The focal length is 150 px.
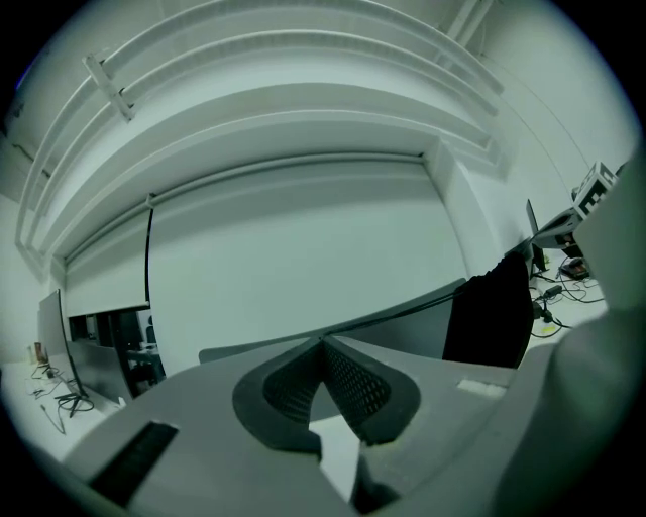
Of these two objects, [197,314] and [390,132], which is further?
[390,132]

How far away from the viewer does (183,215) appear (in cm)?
60.0

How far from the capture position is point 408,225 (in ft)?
2.37

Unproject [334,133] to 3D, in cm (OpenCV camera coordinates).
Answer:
(5.6, -63.1, 63.5)

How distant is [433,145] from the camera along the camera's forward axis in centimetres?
73.9

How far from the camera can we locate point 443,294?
1.225ft

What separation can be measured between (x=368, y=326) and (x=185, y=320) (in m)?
0.75

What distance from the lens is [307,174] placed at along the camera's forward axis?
0.72m

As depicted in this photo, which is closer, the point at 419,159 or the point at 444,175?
the point at 444,175

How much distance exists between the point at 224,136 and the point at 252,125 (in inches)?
5.29

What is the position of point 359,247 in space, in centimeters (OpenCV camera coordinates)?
(16.1, -5.4, 66.4)

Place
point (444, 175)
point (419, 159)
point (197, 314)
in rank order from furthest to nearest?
point (419, 159), point (444, 175), point (197, 314)

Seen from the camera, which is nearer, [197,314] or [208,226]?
[197,314]

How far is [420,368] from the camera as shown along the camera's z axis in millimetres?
58

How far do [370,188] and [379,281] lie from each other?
18.95 inches

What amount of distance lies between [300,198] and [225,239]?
15.23 inches

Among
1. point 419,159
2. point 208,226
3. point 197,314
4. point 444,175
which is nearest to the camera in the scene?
point 197,314

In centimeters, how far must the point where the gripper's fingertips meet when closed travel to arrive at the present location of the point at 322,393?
31.8

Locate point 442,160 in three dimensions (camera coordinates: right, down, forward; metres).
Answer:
(0.756, -0.636, 0.721)

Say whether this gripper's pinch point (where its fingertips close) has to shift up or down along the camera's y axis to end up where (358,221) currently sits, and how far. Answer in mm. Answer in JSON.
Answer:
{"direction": "up", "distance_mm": 233}

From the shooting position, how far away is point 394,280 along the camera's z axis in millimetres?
654

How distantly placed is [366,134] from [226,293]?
1027 millimetres

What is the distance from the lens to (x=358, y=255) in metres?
0.66

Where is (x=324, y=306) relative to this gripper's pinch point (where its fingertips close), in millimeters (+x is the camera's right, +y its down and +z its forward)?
(-4, 133, 488)

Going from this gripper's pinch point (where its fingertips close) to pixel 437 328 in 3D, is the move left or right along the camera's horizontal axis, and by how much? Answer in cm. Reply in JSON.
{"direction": "right", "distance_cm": 31.5}

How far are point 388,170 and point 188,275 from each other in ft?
3.88

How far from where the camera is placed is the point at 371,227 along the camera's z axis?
27.27 inches
